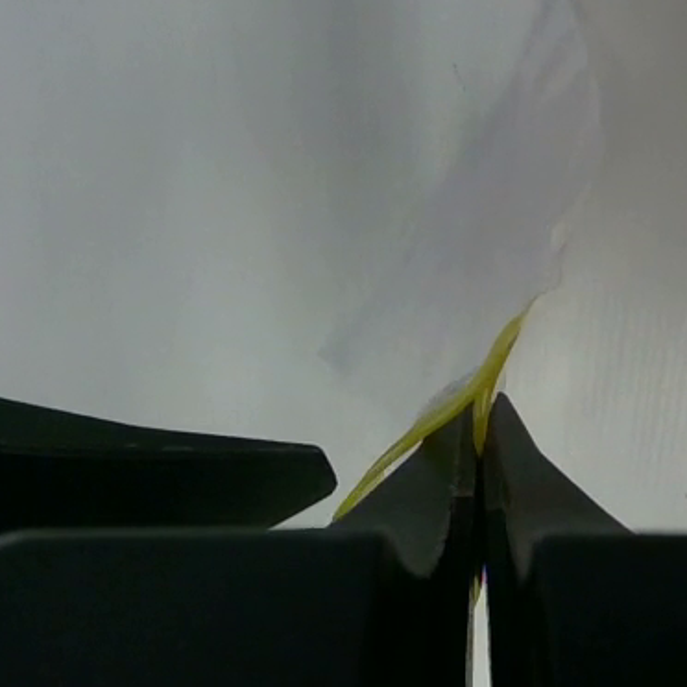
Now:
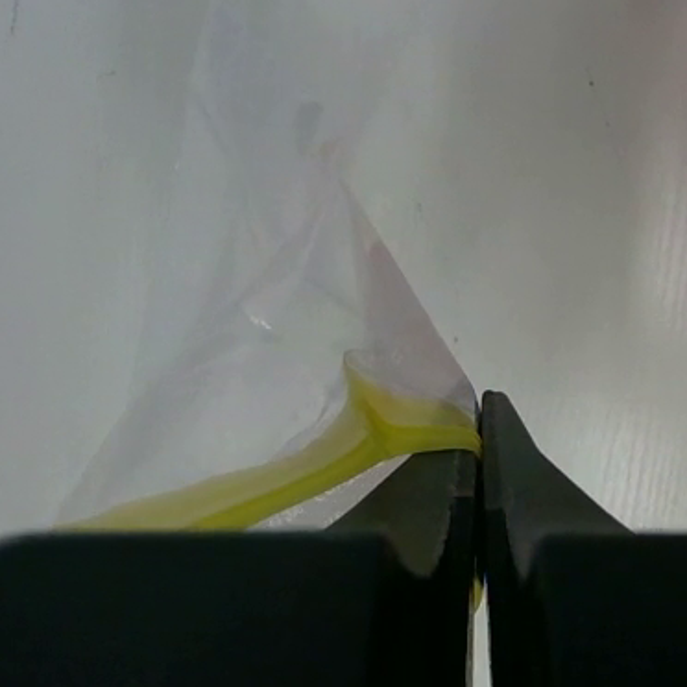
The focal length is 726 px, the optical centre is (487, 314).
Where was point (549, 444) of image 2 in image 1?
[619, 340]
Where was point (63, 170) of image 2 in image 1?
[112, 76]
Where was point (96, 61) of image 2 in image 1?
out of view
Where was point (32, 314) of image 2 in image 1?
[105, 227]
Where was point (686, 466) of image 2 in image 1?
out of view
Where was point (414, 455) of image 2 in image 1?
on the gripper
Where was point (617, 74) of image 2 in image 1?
out of view
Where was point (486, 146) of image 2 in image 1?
out of view
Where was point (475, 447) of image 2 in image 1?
on the gripper
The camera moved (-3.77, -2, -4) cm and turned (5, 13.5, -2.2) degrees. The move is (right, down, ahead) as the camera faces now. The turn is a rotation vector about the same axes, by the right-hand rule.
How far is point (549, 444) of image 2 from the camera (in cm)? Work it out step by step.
Same point in image 1: (619, 340)
Lens distortion: small
With the camera's turn undone = (619, 340) rotated by (-5, -13.5, 2.2) degrees = (444, 405)
Disparity in x = 444 - 549 = -105 px
Pixels from centre = 444 - 487 = -43 px
Depth = (focal length * move right - pixels from centre * move ahead) / disparity = (726 * (-3.77) - (-43) * (-4)) / (-105) = (-2737.02 - 172) / (-105) = -2909.02 / (-105) = 27.7 cm
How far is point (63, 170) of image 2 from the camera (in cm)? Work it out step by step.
Same point in image 1: (112, 76)
Lens distortion: small
With the camera's turn undone = (112, 76) rotated by (-5, -13.5, 2.2) degrees = (-114, 91)
Disparity in x = -114 - 63 = -177 px
Pixels from centre = -114 - 487 = -601 px
Depth = (focal length * move right - pixels from centre * move ahead) / disparity = (726 * (-3.77) - (-601) * (-4)) / (-177) = (-2737.02 - 2404) / (-177) = -5141.02 / (-177) = 29.0 cm
